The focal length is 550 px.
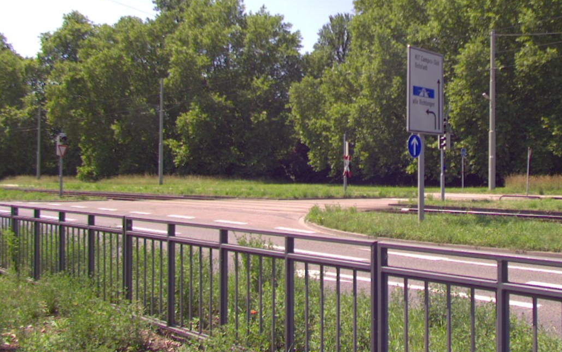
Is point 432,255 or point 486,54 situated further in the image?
point 486,54

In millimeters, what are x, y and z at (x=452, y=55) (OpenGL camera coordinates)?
(15779, 10777, -48437)

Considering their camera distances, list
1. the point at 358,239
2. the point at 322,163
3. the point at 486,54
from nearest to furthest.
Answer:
the point at 358,239
the point at 486,54
the point at 322,163

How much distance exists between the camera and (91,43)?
75.0 metres

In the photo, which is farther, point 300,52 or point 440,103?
point 300,52

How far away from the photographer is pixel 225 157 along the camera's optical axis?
214 feet

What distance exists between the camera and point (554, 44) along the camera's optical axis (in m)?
41.8

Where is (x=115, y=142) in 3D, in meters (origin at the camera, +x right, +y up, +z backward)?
(-20.03, 4.02, -69.53)

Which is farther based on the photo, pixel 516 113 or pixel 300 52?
pixel 300 52

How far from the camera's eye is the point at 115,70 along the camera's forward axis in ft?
221

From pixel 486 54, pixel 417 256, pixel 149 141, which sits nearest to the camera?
pixel 417 256

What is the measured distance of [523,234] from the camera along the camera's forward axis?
11061 millimetres

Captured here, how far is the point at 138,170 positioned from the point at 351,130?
101ft

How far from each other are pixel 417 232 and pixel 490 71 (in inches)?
1215

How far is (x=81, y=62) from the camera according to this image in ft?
248

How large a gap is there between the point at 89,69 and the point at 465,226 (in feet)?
215

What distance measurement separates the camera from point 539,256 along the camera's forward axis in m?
10.1

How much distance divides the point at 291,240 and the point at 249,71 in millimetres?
58064

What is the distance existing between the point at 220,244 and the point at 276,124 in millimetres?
51717

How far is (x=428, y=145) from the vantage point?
44157 millimetres

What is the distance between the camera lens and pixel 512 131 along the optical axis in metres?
41.1

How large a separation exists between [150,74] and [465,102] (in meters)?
45.3

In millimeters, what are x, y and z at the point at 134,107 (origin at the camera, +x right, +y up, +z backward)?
(-17179, 7885, -67139)
